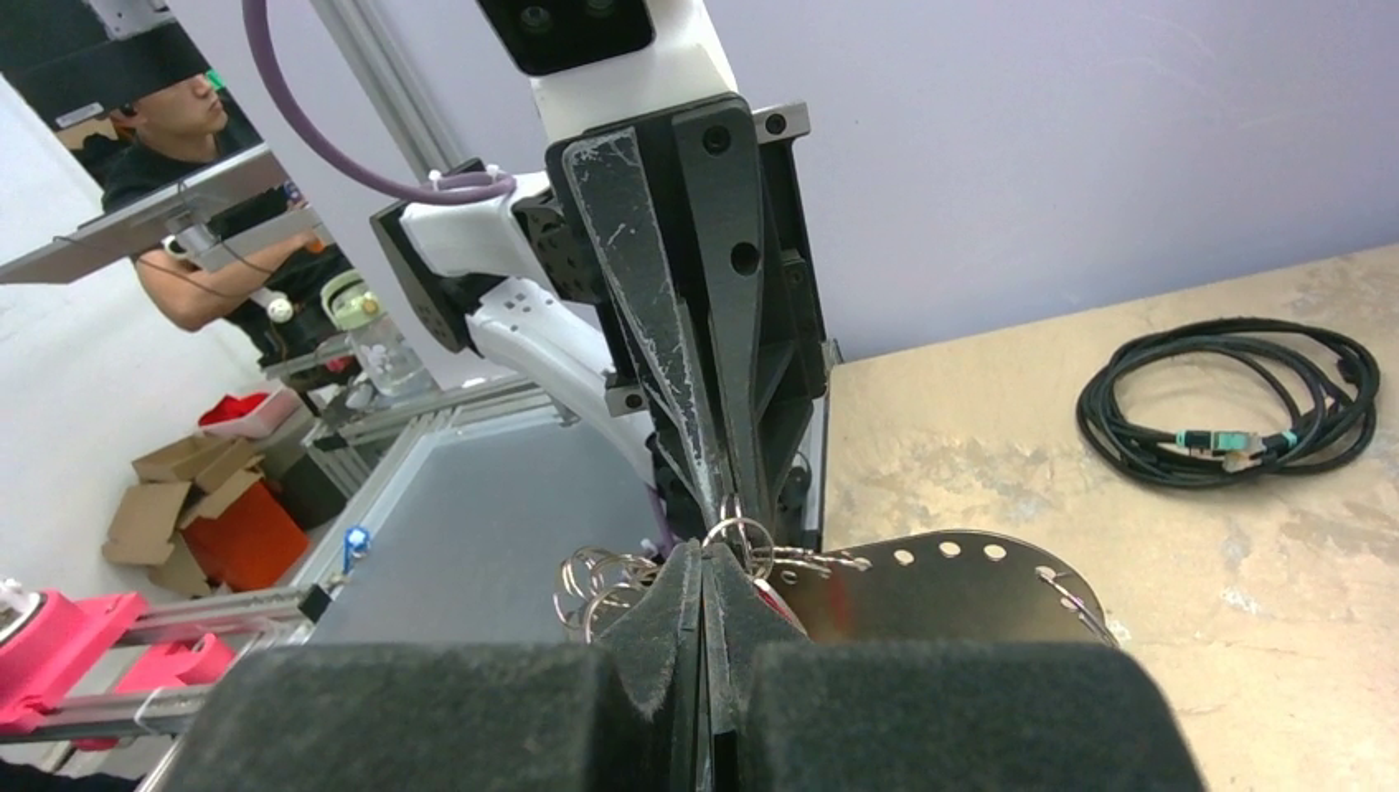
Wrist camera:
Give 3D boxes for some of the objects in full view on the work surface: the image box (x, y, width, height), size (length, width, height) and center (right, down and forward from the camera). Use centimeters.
1. coiled black cable: [1076, 318, 305, 170], [18.7, 15.8, 4.5], [36.7, -0.3, 48.7] cm

